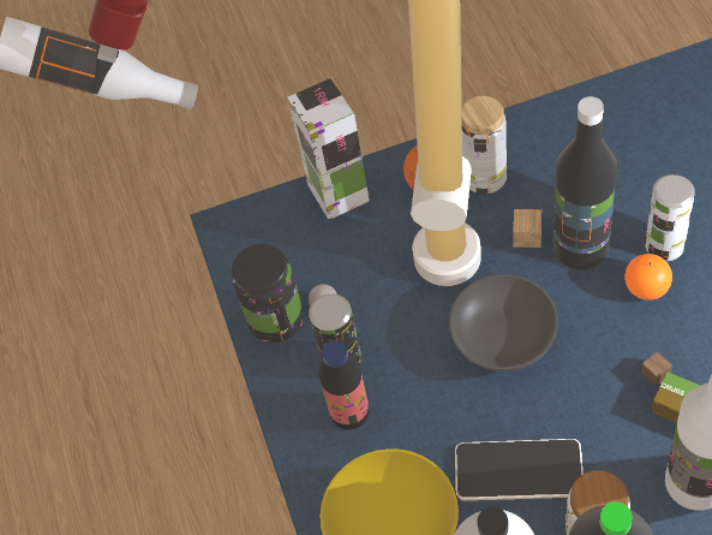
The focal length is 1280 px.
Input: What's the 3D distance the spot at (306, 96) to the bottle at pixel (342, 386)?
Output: 1.3 feet
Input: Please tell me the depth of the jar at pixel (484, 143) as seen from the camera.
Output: 5.7 feet
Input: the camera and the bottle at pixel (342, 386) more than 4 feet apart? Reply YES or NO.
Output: YES
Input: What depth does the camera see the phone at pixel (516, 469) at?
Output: 5.2 feet
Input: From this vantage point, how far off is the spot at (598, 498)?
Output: 4.8 feet
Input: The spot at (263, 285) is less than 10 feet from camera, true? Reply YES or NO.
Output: YES
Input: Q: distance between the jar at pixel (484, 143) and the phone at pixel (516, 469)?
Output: 1.4 feet
